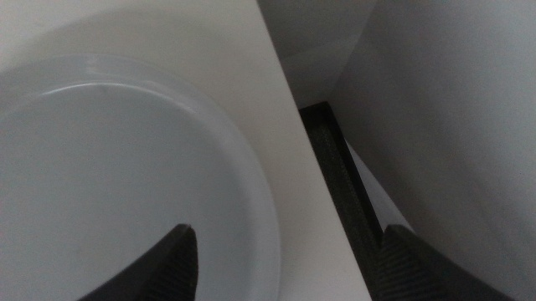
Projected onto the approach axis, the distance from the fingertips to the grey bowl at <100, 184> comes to 80 mm.
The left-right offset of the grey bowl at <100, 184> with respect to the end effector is 95 mm left.
